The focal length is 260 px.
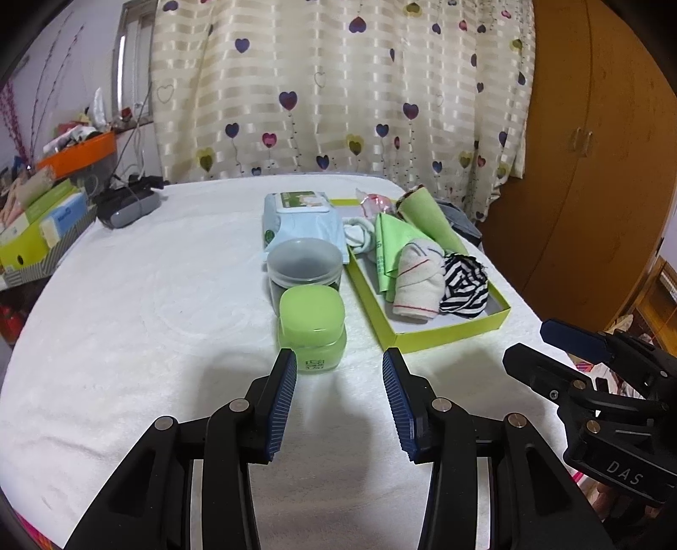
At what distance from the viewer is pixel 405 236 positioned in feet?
0.91

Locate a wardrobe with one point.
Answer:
(593, 169)

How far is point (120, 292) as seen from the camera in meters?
0.25

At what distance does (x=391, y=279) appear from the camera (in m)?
0.27

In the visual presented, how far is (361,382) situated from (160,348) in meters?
0.19

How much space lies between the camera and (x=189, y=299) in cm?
25.8

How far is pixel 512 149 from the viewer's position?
75.1cm

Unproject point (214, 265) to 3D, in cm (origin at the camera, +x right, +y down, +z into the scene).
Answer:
(-15.8, -2.8, 30.8)

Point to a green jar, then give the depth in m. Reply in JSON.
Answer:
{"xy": [312, 323], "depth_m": 0.176}

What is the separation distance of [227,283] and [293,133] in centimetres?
63.4

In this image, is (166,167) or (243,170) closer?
(166,167)

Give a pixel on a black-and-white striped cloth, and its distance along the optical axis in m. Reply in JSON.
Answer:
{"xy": [465, 283], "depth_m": 0.269}

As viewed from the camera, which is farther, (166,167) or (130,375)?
(166,167)

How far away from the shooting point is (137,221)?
1.295ft

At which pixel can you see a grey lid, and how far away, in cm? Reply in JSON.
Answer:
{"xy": [305, 264], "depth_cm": 23.2}

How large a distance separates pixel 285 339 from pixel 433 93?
0.95 metres

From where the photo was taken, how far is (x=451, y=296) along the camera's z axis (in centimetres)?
26.0

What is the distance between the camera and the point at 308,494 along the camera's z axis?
0.13 metres

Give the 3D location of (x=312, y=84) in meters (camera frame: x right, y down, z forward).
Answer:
(-0.070, -0.566, 0.562)

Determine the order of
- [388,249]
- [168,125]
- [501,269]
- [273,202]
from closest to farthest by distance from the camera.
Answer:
[388,249], [273,202], [168,125], [501,269]

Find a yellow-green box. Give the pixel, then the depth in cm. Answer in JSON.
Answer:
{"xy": [448, 332], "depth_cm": 22.4}

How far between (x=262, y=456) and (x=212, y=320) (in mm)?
207
